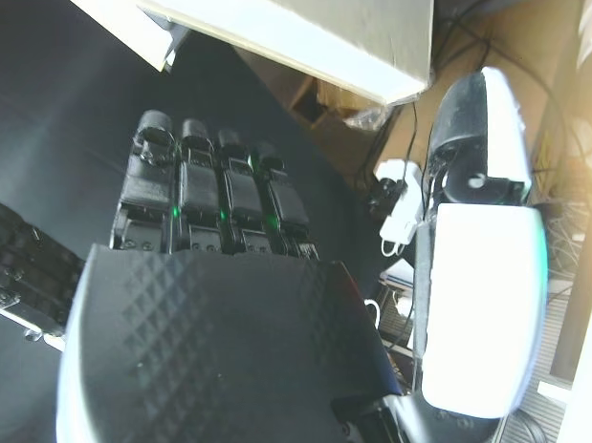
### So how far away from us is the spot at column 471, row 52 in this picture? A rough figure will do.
63cm.

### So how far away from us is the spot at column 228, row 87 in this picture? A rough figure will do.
57cm.

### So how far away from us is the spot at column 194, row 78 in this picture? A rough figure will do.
52cm.

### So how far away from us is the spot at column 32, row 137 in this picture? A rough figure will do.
40cm.

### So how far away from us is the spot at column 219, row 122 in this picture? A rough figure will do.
56cm.

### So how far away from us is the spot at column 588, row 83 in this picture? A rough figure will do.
54cm.

